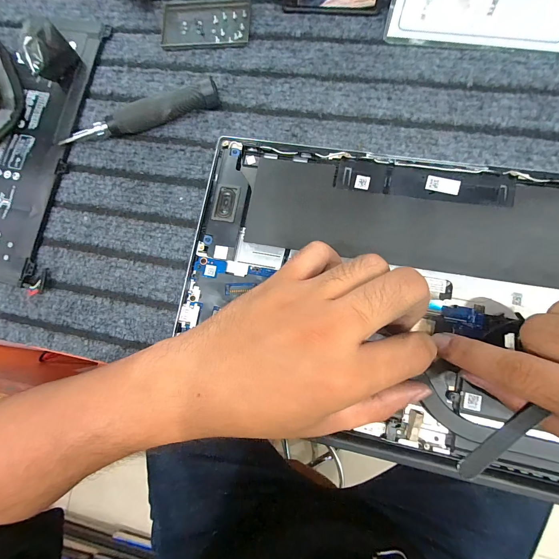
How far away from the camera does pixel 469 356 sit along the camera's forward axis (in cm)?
15.9

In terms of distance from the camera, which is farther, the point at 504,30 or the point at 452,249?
the point at 504,30

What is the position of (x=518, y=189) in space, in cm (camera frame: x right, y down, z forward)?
(16.7, -6.2, 20.6)

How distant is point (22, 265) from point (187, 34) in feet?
0.827

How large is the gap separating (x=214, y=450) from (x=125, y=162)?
0.397m

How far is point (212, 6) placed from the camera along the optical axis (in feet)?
0.859

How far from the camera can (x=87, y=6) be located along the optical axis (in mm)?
277

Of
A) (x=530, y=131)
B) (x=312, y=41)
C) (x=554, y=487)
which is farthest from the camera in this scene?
(x=312, y=41)

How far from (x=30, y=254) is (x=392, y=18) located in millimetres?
358

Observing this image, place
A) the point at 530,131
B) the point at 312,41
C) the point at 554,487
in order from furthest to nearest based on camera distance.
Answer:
the point at 312,41 → the point at 530,131 → the point at 554,487

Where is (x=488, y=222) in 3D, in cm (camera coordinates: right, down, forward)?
(14.6, -3.9, 20.5)

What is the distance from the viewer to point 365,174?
0.712ft

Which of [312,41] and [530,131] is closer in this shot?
[530,131]

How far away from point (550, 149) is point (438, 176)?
0.282 feet

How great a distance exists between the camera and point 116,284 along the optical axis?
0.770ft

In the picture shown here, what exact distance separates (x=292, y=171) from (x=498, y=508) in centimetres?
53.2

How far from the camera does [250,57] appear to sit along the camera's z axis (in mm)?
253

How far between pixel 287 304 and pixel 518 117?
236mm

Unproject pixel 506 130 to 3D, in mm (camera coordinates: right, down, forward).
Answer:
(170, -111, 222)

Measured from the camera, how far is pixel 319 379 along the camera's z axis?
0.397ft

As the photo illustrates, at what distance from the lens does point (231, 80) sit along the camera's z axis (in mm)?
251

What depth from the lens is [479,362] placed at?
0.154 metres
